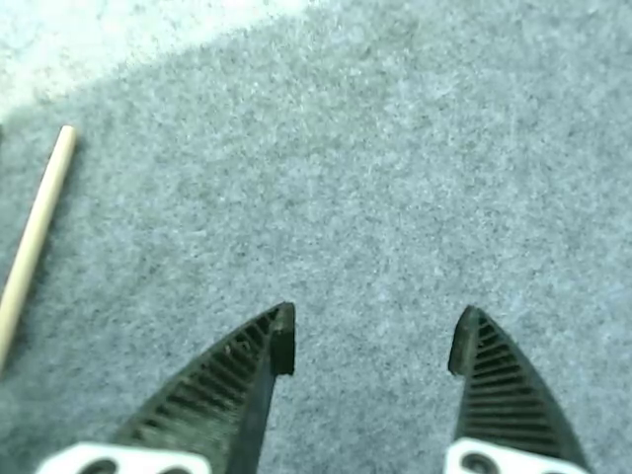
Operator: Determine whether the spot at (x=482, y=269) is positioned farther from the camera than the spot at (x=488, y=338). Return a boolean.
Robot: true
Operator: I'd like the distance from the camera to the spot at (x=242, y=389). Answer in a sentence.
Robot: The estimated depth of the spot at (x=242, y=389) from the camera is 9.1 centimeters.
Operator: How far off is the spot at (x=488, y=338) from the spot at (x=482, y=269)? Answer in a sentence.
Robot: The actual distance between the spot at (x=482, y=269) and the spot at (x=488, y=338) is close to 5.2 centimeters.
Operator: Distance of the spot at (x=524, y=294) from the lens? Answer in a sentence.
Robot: The spot at (x=524, y=294) has a depth from the camera of 15.9 centimeters.
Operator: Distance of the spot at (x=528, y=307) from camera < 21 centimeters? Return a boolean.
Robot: true
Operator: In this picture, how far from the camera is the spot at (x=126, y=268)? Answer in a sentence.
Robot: The spot at (x=126, y=268) sits 13.9 centimeters from the camera.
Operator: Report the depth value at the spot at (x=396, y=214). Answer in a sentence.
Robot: Looking through the camera, the spot at (x=396, y=214) is about 15.8 centimeters away.
